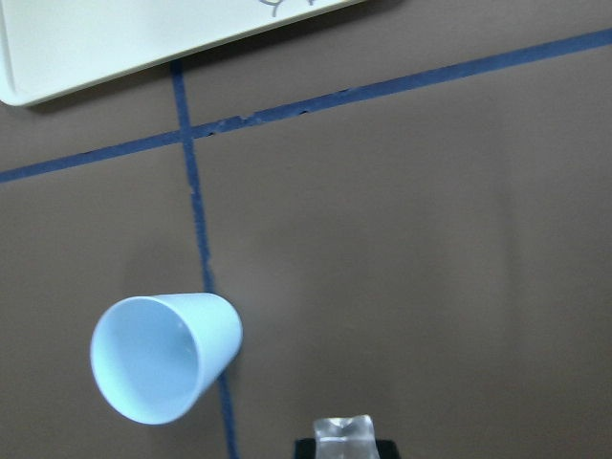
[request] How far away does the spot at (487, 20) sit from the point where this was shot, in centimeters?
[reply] 29.3 centimeters.
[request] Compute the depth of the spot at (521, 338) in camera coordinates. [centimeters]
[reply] 28.8 centimeters.
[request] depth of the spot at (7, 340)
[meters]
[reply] 0.394 meters.
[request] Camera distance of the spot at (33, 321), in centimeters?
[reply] 38.6 centimeters.
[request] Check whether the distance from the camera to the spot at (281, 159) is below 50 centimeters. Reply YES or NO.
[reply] YES.
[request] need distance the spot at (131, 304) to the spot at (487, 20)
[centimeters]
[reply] 29.4 centimeters.
